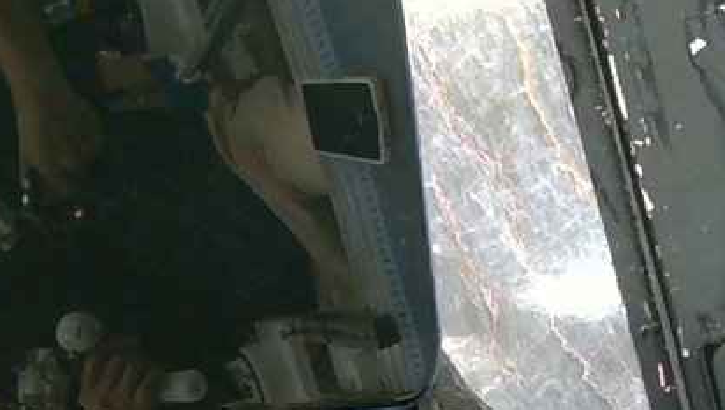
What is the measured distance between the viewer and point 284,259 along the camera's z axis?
0.333 ft

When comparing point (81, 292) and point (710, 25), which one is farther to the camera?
point (710, 25)

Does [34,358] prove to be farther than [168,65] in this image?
No

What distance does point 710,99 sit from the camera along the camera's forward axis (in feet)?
1.206

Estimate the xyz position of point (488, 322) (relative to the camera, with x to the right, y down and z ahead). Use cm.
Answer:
(6.3, 5.9, 37.7)

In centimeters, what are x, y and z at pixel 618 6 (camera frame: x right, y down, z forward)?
(12.3, -9.6, 37.0)

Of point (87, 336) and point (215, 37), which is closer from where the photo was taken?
point (87, 336)

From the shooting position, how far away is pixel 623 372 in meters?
0.375

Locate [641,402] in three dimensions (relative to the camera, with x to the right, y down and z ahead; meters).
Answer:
(0.141, 0.100, 0.375)

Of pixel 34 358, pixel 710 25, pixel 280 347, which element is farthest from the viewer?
pixel 710 25

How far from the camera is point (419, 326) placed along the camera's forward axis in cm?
10.7

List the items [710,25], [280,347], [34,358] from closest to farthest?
[34,358] < [280,347] < [710,25]

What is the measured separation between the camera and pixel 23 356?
0.076m

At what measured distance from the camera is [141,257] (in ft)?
0.300

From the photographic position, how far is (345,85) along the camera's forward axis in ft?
0.362

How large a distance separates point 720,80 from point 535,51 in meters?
0.090

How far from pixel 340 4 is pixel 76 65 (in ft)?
0.127

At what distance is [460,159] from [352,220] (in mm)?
274

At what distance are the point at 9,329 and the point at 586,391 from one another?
34.4cm

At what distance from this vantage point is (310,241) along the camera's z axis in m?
0.104

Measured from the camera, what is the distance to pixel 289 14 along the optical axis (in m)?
0.109
